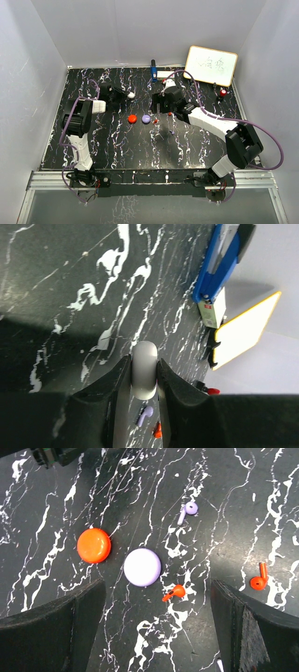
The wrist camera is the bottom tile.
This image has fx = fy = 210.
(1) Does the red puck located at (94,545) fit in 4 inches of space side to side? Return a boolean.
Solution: True
